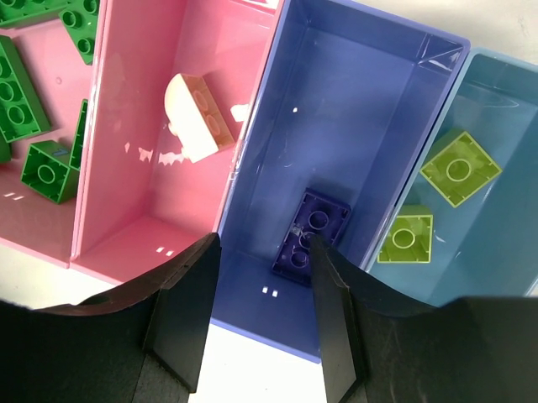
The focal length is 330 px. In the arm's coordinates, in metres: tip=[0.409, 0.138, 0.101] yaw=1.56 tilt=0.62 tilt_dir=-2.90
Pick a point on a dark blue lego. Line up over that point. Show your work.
Dark blue lego: pixel (324, 216)
Where the gripper would land: (289, 196)
Gap right in the image ≈ 0.024 m
Gap up in the image ≈ -0.010 m
Image right, in the arm's axes = (cos(yaw), sin(yaw)) = (cos(1.56), sin(1.56)) = (0.011, 1.000)
Image up, in the arm's axes = (-sin(yaw), cos(yaw)) = (-1.000, 0.011)
Move = gap right · image right + gap up · image up = 0.024 · (0.011, 1.000) + (-0.010) · (-1.000, 0.011) = (0.010, 0.024) m
Target = tip + move = (0.409, 0.138) + (0.010, 0.024) = (0.419, 0.162) m
Distance to move = √(0.010² + 0.024²) = 0.026 m
Lined up before moving (within 0.02 m)? 0.026 ≥ 0.02, so no
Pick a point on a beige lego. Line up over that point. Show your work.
Beige lego: pixel (197, 121)
Where the gripper would land: (289, 196)
Gap right in the image ≈ -0.048 m
Gap up in the image ≈ 0.051 m
Image right, in the arm's axes = (cos(yaw), sin(yaw)) = (cos(1.56), sin(1.56)) = (0.011, 1.000)
Image up, in the arm's axes = (-sin(yaw), cos(yaw)) = (-1.000, 0.011)
Move = gap right · image right + gap up · image up = -0.048 · (0.011, 1.000) + 0.051 · (-1.000, 0.011) = (-0.052, -0.047) m
Target = tip + move = (0.409, 0.138) + (-0.052, -0.047) = (0.357, 0.091) m
Distance to move = √((-0.052)² + (-0.047)²) = 0.070 m
Lined up before moving (within 0.02 m)? 0.070 ≥ 0.02, so no
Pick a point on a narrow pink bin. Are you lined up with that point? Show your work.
Narrow pink bin: pixel (146, 203)
Where the gripper would land: (289, 196)
Gap right in the image ≈ -0.105 m
Gap up in the image ≈ -0.009 m
Image right, in the arm's axes = (cos(yaw), sin(yaw)) = (cos(1.56), sin(1.56)) = (0.011, 1.000)
Image up, in the arm's axes = (-sin(yaw), cos(yaw)) = (-1.000, 0.011)
Move = gap right · image right + gap up · image up = -0.105 · (0.011, 1.000) + (-0.009) · (-1.000, 0.011) = (0.008, -0.105) m
Target = tip + move = (0.409, 0.138) + (0.008, -0.105) = (0.417, 0.033) m
Distance to move = √(0.008² + (-0.105)²) = 0.105 m
Lined up (within 0.02 m)? 0.105 ≥ 0.02, so no
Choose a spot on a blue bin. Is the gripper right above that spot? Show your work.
Blue bin: pixel (359, 77)
Where the gripper would land: (289, 196)
Gap right in the image ≈ 0.042 m
Gap up in the image ≈ 0.075 m
Image right, in the arm's axes = (cos(yaw), sin(yaw)) = (cos(1.56), sin(1.56)) = (0.011, 1.000)
Image up, in the arm's axes = (-sin(yaw), cos(yaw)) = (-1.000, 0.011)
Move = gap right · image right + gap up · image up = 0.042 · (0.011, 1.000) + 0.075 · (-1.000, 0.011) = (-0.075, 0.043) m
Target = tip + move = (0.409, 0.138) + (-0.075, 0.043) = (0.334, 0.181) m
Distance to move = √((-0.075)² + 0.043²) = 0.086 m
Lined up (within 0.02 m)? 0.086 ≥ 0.02, so no
